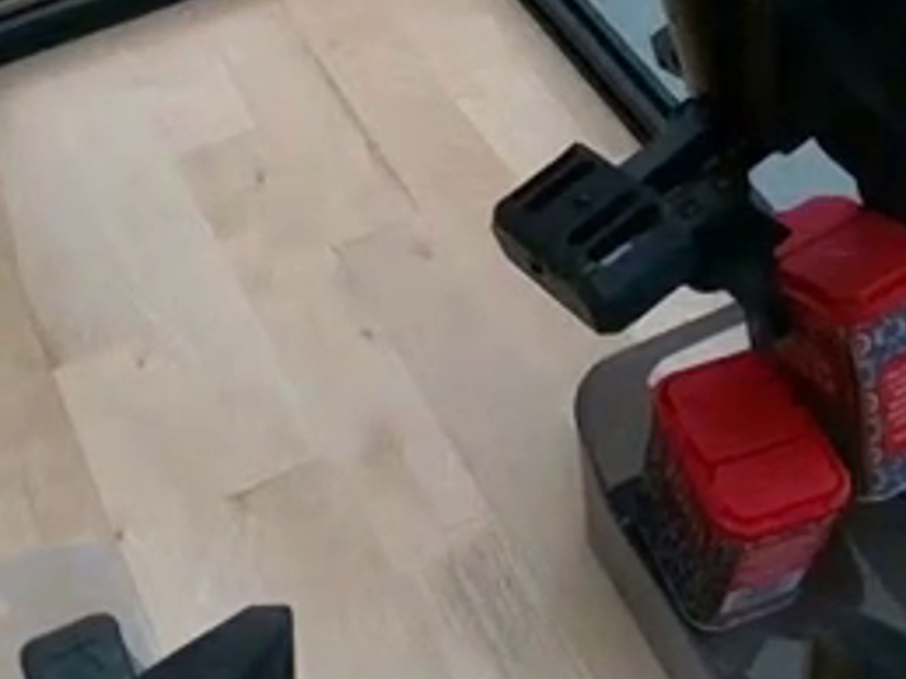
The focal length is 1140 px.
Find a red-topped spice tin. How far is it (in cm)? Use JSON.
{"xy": [869, 278], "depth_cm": 32.7}
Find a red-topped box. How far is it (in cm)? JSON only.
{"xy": [743, 467], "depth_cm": 36.7}
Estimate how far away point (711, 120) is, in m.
0.304
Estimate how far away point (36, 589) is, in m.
0.450
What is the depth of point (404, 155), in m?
0.563
